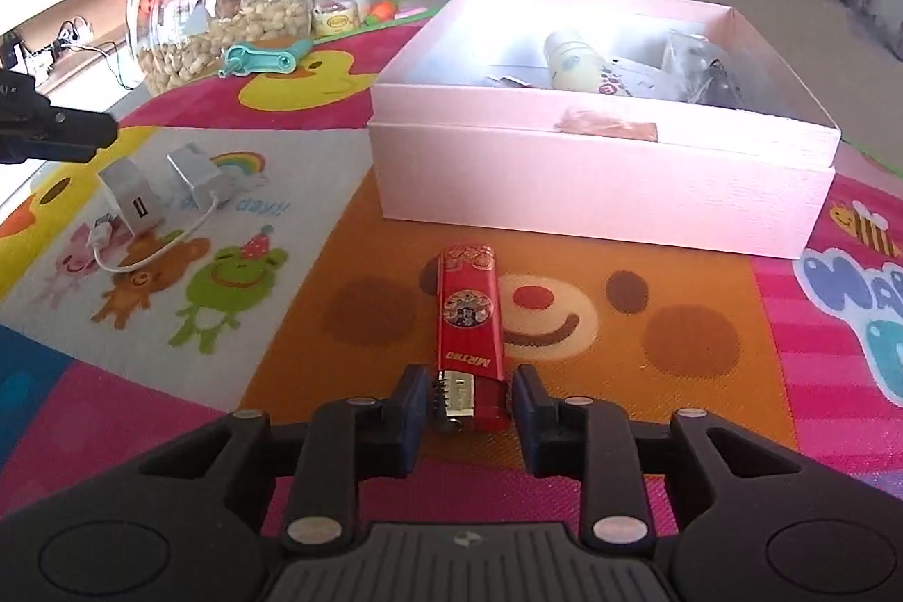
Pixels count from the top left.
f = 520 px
[request] What's the red lighter's width?
Options: 0.005 m | 0.010 m | 0.022 m
[reply] 0.022 m
[request] Which of the red lighter and the teal clamp is at the front, depth-wise?
Options: the teal clamp | the red lighter
[reply] the red lighter
[request] depth from camera for the pink box
Options: 0.099 m | 0.144 m | 0.211 m | 0.067 m
[reply] 0.211 m
